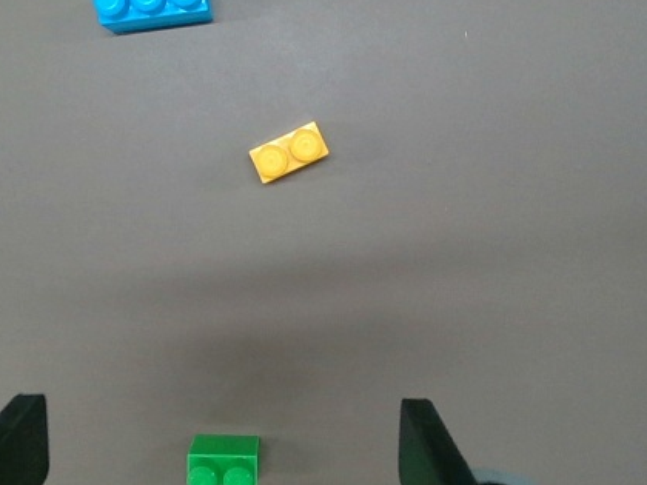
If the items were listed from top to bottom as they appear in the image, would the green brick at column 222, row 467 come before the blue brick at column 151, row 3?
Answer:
no
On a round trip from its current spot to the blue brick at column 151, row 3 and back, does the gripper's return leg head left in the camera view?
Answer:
no
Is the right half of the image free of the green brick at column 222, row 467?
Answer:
yes
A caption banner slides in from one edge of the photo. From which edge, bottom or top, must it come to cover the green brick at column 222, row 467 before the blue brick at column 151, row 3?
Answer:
bottom
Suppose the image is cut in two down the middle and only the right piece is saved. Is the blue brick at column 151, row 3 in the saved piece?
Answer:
no
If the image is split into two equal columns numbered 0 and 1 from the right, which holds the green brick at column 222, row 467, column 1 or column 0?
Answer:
column 1
